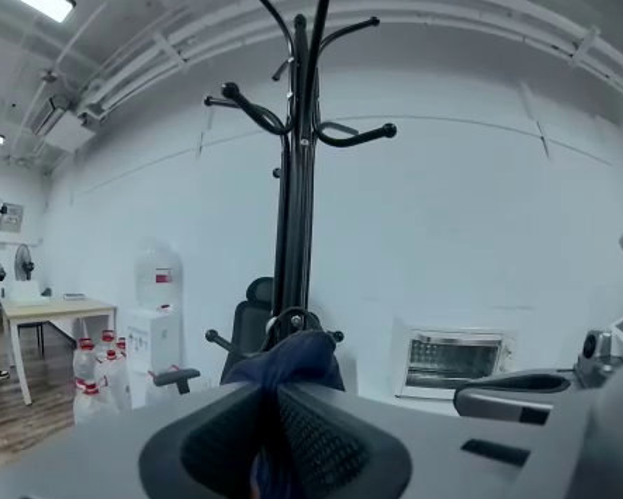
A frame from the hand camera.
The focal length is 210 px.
Need depth of point (204, 214) from the camera. I need it in m. A rough figure will do.
1.4 metres.
Need depth of point (210, 279) from the camera. I need it in m. A rough figure will do.
1.3 metres.
Need depth of point (335, 312) from the camera. I need it in m. A rough figure will do.
1.2 metres.
Need depth of point (248, 242) from the camera. I need it in m. A rough figure will do.
1.3 metres.
